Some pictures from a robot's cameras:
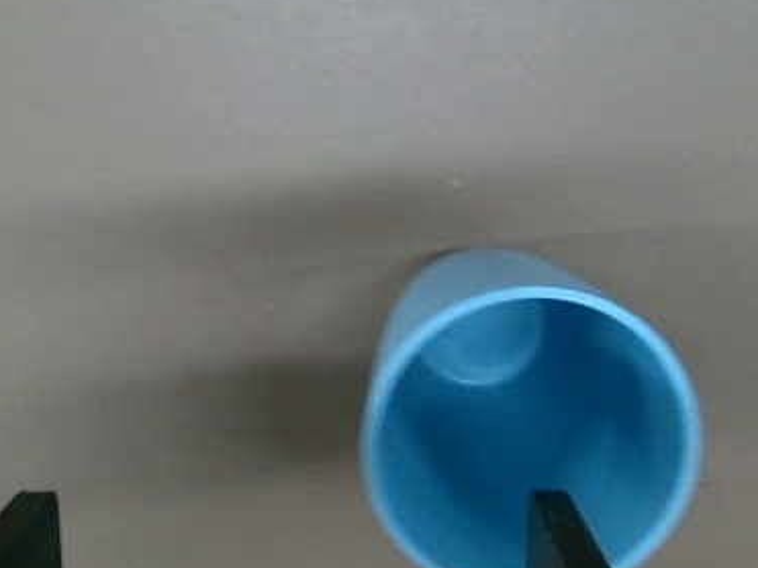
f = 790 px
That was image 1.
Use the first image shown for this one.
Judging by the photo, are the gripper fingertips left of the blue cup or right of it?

left

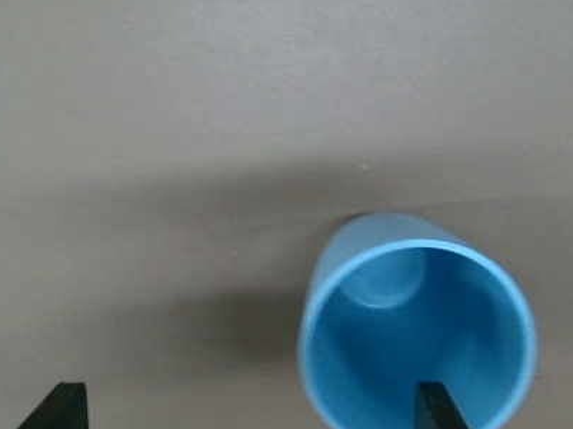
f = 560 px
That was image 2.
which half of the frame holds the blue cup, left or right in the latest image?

right

